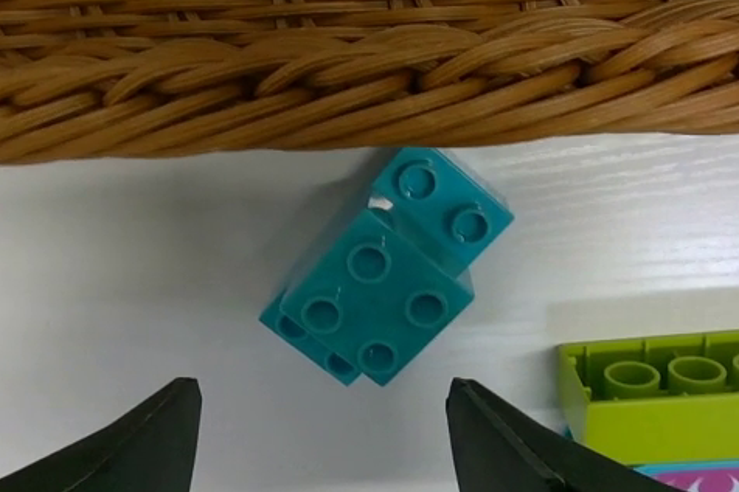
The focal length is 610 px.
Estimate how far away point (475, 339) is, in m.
0.178
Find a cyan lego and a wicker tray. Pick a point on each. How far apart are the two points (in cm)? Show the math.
Cyan lego: pixel (373, 300), depth ≈ 13.5 cm
Wicker tray: pixel (0, 44), depth ≈ 15.0 cm
Offset in the image plane ≈ 11.2 cm
Depth offset = 15.0 - 13.5 = 1.5 cm
Total distance = √(offset in the image plane² + depth offset²) = √(11.2² + 1.5²) = 11.3 cm
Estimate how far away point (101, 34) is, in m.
0.149
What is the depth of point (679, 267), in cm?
16.3
